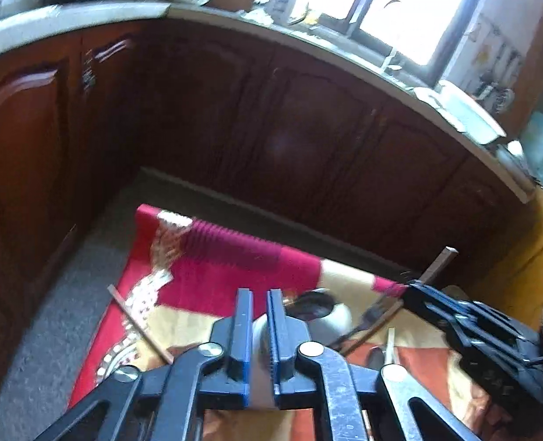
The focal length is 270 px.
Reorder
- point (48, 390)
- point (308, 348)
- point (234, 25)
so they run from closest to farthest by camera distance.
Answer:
point (308, 348) → point (48, 390) → point (234, 25)

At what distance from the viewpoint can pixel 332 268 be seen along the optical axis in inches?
15.61

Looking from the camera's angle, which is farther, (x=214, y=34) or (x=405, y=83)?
(x=405, y=83)

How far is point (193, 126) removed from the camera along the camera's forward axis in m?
0.96

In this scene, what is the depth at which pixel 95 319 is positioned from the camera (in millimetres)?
667

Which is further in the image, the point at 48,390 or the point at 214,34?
the point at 214,34

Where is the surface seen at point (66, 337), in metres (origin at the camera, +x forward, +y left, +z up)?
(0.581, 0.612, -0.347)

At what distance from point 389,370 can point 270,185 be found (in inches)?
41.73

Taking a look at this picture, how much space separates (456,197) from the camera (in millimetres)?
969

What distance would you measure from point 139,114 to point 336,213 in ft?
3.00

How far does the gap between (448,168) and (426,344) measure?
2.539ft

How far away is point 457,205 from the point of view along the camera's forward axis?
992mm

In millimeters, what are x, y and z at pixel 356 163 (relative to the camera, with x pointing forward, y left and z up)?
(976, -324, 218)

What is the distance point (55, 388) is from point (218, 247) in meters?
0.70

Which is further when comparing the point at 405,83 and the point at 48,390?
the point at 405,83

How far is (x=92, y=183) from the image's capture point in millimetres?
770

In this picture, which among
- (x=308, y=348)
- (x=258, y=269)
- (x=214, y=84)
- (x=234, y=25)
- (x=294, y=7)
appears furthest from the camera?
(x=294, y=7)

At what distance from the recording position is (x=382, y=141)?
2.945 ft

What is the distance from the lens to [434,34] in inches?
40.02

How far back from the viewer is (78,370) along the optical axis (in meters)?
0.54

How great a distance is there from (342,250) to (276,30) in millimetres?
978

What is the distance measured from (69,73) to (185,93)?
0.49m

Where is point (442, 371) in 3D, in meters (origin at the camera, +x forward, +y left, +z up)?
(0.386, -0.337, -0.284)
